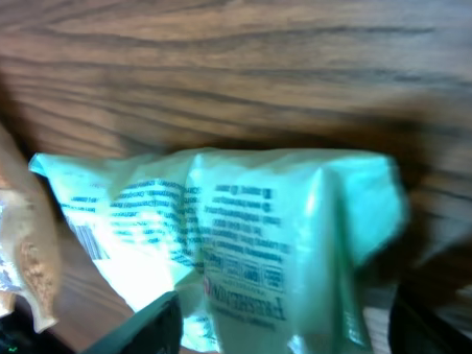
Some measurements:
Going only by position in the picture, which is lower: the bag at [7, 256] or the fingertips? the fingertips
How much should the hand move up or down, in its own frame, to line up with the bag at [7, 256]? down 3.0 cm
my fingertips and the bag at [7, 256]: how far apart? roughly 15.5 cm
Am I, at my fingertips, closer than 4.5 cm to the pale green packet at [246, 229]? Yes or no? yes
